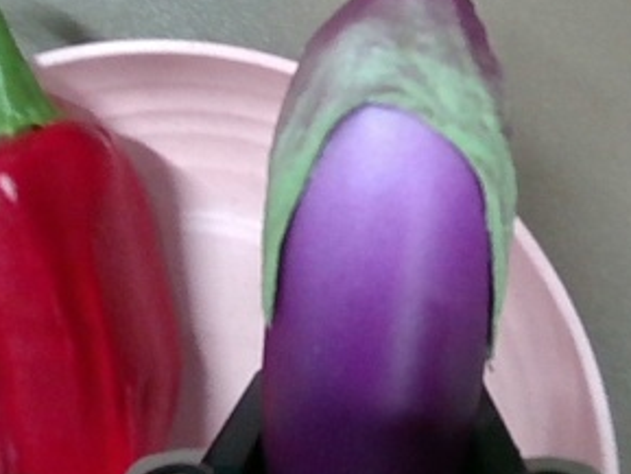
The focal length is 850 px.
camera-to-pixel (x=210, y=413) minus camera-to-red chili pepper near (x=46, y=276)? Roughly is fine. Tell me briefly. Roughly 0.04 m.
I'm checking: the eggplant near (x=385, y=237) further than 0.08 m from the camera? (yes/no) Yes
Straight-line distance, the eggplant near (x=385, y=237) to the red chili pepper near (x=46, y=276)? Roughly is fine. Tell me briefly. Close to 0.09 m.
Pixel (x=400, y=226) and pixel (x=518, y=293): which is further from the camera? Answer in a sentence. Pixel (x=518, y=293) is the farther one.
